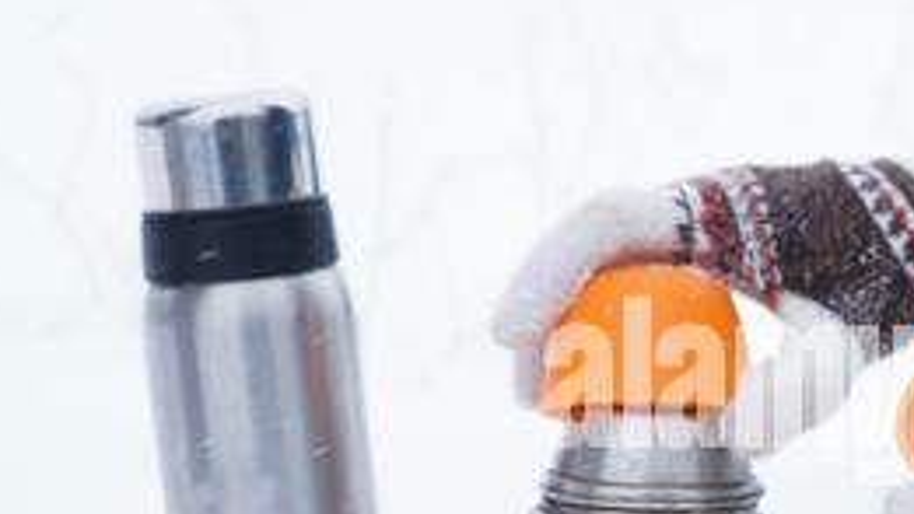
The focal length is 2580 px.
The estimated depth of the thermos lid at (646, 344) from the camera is eighty-seven centimetres.
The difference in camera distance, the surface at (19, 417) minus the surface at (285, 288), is forty centimetres.
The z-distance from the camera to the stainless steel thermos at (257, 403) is ninety centimetres.
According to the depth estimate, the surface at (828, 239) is ninety-five centimetres from the camera.
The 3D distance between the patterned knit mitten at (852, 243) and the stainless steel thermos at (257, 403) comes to twenty-three centimetres.
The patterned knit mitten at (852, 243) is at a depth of ninety-six centimetres.
